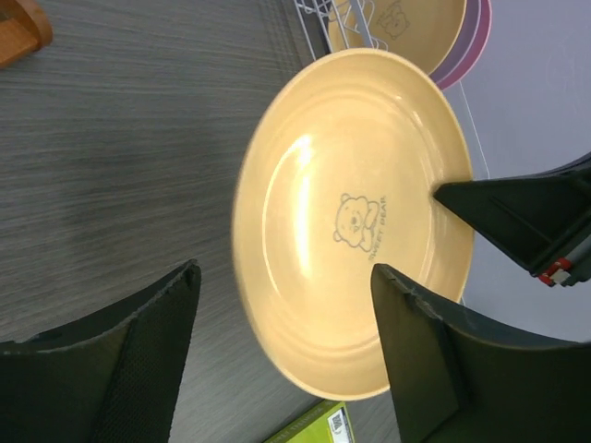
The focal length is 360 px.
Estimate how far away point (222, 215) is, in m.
0.360
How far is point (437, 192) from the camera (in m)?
0.261
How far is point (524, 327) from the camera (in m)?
0.758
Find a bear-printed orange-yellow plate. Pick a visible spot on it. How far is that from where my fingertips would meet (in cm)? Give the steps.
Where the fingertips would meet: at (288, 268), depth ≈ 14.9 cm
Bear-printed orange-yellow plate: at (355, 222), depth ≈ 22.4 cm
Ahead = object depth − fingertip depth = 22.4 − 14.9 = 7.5 cm
Right of the fingertips ≈ 4.0 cm
Down from the fingertips ≈ -1.9 cm
Distance = √(ahead² + right² + down²) = √(7.5² + 4.0² + (-1.9)²) = 8.7 cm
